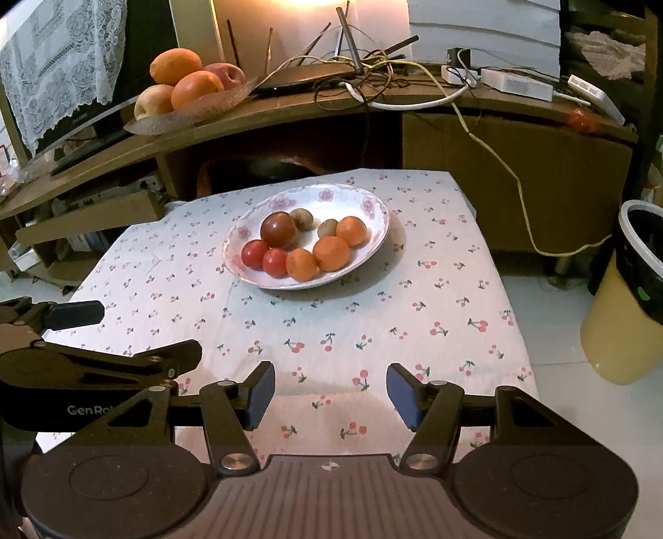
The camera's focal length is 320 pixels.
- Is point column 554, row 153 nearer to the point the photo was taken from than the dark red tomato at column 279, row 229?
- No
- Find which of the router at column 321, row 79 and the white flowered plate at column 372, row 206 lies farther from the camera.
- The router
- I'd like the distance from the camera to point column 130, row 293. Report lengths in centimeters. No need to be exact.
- 35 cm
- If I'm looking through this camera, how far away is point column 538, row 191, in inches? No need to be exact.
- 16 in
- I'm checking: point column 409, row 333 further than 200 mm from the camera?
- Yes
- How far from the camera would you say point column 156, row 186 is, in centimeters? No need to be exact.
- 50 cm
